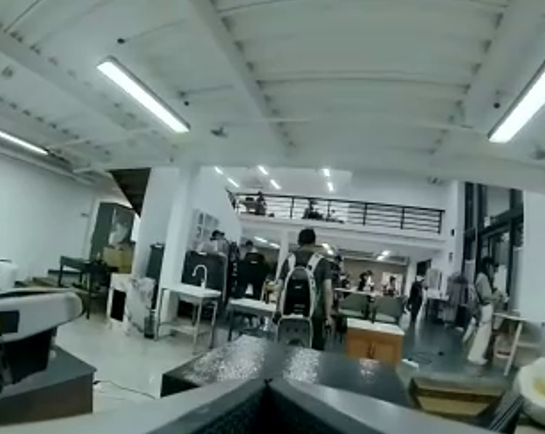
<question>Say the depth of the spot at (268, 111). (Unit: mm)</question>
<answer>approximately 2678 mm</answer>
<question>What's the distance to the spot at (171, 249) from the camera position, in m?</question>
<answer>approximately 3.688 m</answer>
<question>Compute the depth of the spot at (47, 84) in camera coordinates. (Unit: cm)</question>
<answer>approximately 247.4 cm</answer>
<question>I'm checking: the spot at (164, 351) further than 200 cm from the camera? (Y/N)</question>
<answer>Y</answer>
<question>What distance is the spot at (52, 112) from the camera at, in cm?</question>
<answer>approximately 311.8 cm</answer>
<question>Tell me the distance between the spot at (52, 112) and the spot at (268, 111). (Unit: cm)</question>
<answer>approximately 307.2 cm</answer>
